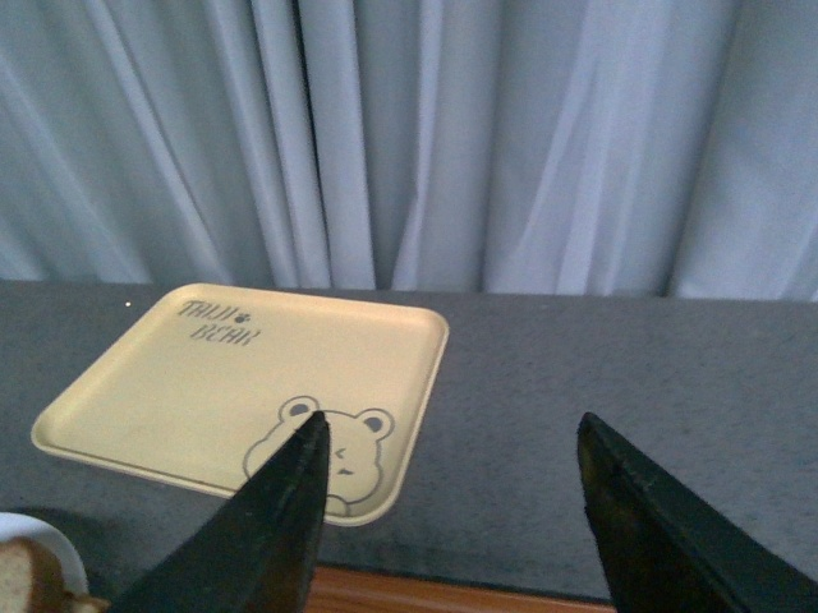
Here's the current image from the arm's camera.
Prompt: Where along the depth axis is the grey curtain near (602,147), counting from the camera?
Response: around 410 mm

